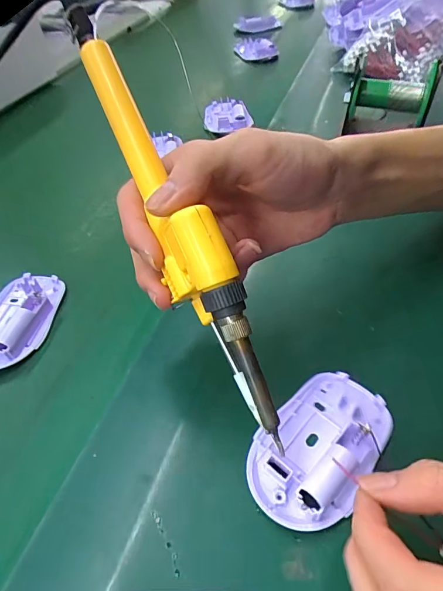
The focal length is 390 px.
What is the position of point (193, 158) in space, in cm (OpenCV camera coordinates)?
(-1.2, -5.9, 16.9)

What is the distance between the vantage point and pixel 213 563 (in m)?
0.196

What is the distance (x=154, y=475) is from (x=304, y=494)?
0.275 feet

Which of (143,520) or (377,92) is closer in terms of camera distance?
(143,520)

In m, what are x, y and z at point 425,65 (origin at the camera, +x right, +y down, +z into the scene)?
(0.266, -0.299, 0.511)

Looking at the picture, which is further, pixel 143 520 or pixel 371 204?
pixel 371 204

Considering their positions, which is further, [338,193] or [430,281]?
[430,281]

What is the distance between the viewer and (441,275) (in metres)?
0.326

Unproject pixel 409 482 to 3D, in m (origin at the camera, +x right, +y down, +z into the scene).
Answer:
(0.080, 0.079, 0.167)

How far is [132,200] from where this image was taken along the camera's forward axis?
197 mm

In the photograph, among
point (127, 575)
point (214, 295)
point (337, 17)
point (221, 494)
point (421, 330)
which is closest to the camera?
point (214, 295)

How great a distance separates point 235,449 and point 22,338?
0.173 meters

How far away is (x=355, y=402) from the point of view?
246mm

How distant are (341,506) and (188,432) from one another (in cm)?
9.3

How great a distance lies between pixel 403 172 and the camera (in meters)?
0.248

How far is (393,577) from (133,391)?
0.579ft

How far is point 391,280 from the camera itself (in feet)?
1.073

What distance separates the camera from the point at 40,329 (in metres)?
0.300

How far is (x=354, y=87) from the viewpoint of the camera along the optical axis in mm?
395

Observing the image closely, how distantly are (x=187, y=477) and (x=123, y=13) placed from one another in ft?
2.882

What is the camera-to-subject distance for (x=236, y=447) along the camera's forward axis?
23.0 cm

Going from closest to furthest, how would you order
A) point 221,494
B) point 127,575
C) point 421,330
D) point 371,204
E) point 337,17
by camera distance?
point 127,575
point 221,494
point 371,204
point 421,330
point 337,17

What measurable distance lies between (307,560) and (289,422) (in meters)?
0.070
